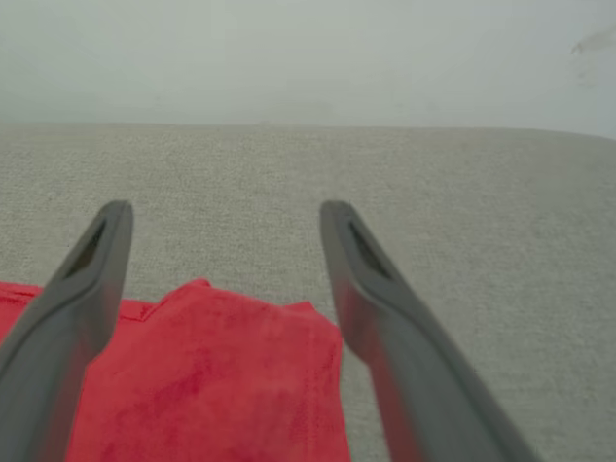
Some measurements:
Does the camera see pixel <257, 228> from a shorter distance than pixel <330, 114>? -> yes
i need the depth for pixel <362, 190>
(Unit: millimeters) -> That's 333 mm.
If I'm looking through this camera, how far away is pixel <280, 294>, in millimeters? -> It's roughly 255 mm from the lens.
What's the z-distance of pixel <281, 22> from the camera, in millimeters? -> Roughly 490 mm.
How far away from the viewer does pixel <378, 155> sit, in millimeters? -> Depth: 373 mm.
What's the distance between pixel <330, 114> and pixel <362, 190>, in millimeters? -> Roughly 257 mm.
is pixel <284, 198> further away than 750 mm from cam -> no
Measure how far pixel <280, 294> and pixel <257, 228> are from each other. (Unit: millimeters) -> I get 54 mm.
